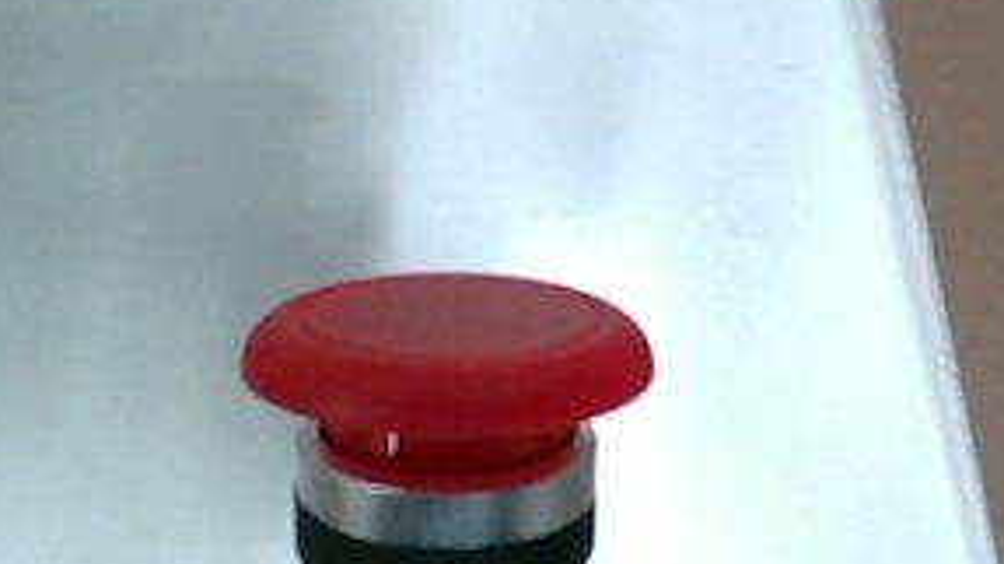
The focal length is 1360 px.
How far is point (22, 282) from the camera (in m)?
0.250
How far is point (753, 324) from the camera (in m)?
0.270
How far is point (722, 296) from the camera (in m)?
0.269
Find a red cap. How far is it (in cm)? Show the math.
Pixel: (442, 380)
Opposite edges: (250, 381), (645, 381)
Size in pixels = 645 - 250 = 395 px
Real size ≈ 3.8 cm
Distance = focal length * real size / size in pixels = 1360 * 3.8 / 395 = 13.1 cm
